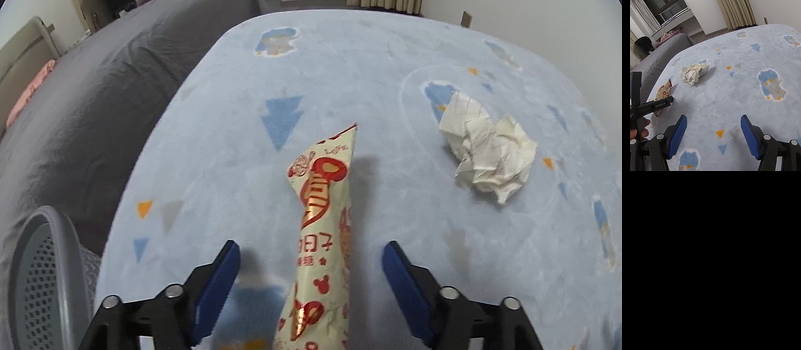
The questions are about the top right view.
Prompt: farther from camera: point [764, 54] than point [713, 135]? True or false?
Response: True

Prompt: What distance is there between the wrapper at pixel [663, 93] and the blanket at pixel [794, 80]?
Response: Approximately 35.3 cm

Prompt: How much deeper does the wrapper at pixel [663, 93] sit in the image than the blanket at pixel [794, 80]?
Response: Approximately 12.3 cm

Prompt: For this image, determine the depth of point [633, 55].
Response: Approximately 215.3 cm

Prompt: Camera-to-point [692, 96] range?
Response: Approximately 25.3 cm

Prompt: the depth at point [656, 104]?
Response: Approximately 18.9 cm

